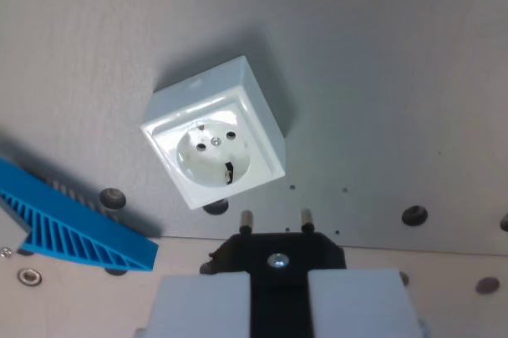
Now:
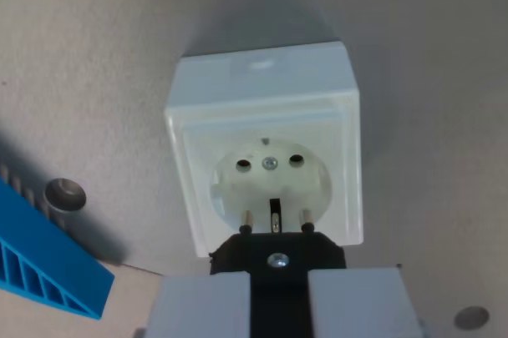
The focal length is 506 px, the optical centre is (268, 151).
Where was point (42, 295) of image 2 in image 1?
[111, 263]
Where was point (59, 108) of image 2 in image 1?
[92, 144]
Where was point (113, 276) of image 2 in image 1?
[157, 245]
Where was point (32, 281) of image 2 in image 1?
[103, 256]
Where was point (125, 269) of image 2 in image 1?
[164, 239]
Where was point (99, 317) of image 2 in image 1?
[151, 270]
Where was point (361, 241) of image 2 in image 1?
[282, 175]
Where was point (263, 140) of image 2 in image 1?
[199, 127]
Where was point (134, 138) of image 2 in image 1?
[142, 151]
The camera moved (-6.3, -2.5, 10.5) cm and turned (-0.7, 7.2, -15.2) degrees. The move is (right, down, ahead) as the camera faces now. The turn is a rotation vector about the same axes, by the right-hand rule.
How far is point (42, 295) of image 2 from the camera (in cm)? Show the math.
Match in image 1: (111, 263)
Lens distortion: small
Corrected for the turn = (111, 263) rotated by (0.7, -7.2, 15.2) degrees = (14, 206)
Parallax in y = 206 - 295 = -89 px
Pixels from centre = 206 - 151 = 55 px
Depth = (focal length × move down - pixels from centre × move ahead) / parallax = (506 × (-2.5) - 55 × 10.5) / (-89) = (-1265 - 577.5) / (-89) = -1842.5 / (-89) = 20.7 cm
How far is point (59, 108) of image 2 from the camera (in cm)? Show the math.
Match in image 1: (92, 144)
Lens distortion: small
Corrected for the turn = (92, 144) rotated by (0.7, -7.2, 15.2) degrees = (27, 80)
Parallax in x = 27 - 59 = -32 px
Pixels from centre = 27 - 268 = -241 px
Depth = (focal length × move right - pixels from centre × move ahead) / parallax = (506 × (-6.3) - (-241) × 10.5) / (-32) = (-3187.8 - (-2530.5)) / (-32) = -657.3 / (-32) = 20.5 cm
